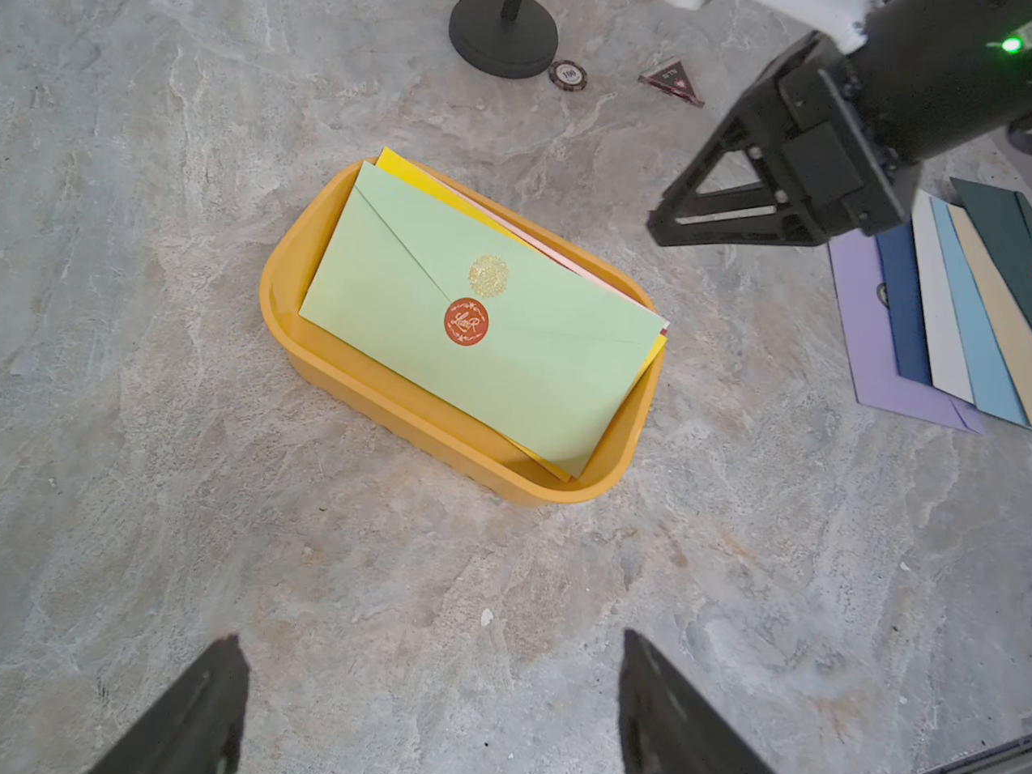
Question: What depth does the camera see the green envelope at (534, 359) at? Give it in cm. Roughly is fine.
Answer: 35 cm.

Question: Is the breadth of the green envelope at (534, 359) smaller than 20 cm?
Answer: Yep.

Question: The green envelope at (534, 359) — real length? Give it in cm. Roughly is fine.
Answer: 21 cm.

